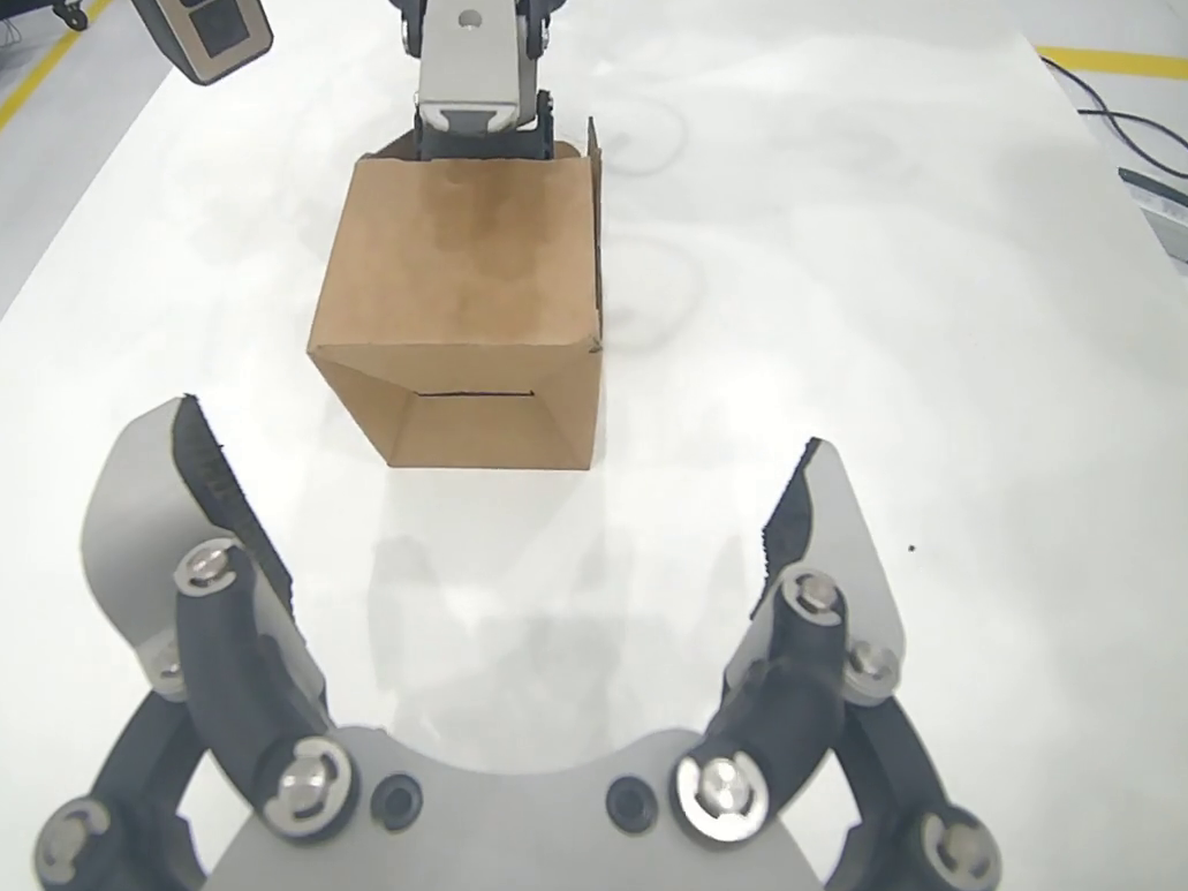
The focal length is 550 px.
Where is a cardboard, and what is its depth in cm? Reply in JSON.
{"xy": [458, 327], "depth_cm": 14.9}
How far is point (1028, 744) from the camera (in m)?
0.16
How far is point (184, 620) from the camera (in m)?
0.07
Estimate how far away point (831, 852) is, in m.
0.15
